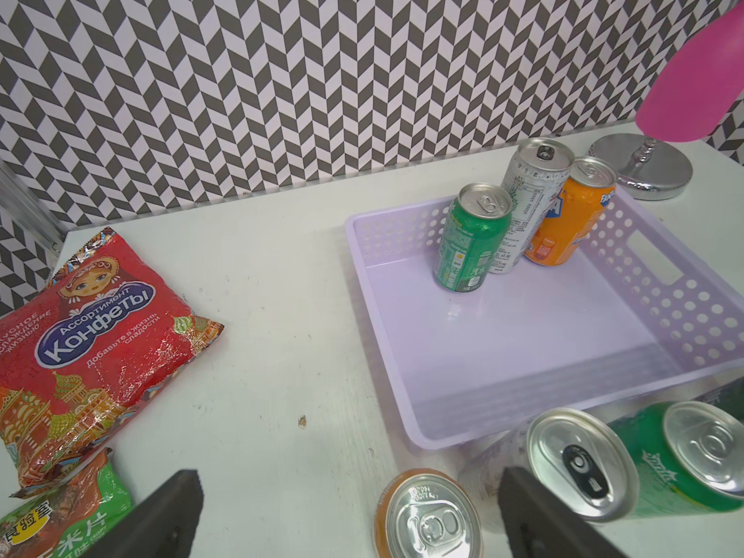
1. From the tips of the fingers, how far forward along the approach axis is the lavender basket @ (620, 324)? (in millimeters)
260
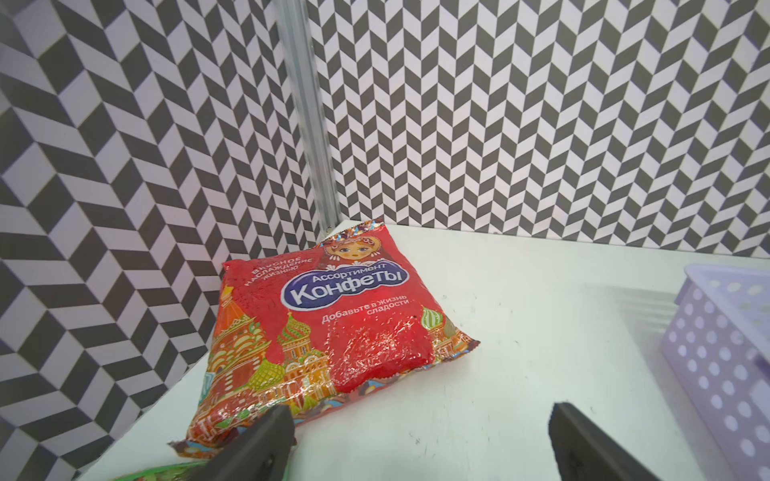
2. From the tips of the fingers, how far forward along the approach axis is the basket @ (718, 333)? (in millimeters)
85
